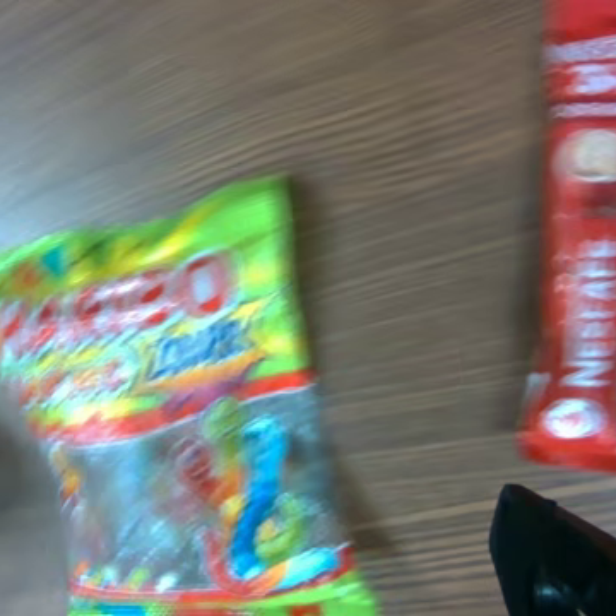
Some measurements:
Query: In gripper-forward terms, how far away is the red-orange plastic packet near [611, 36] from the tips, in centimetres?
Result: 11.9 cm.
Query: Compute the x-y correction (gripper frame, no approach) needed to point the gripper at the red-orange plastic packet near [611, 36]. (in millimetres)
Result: 117 mm to the right and 76 mm up.
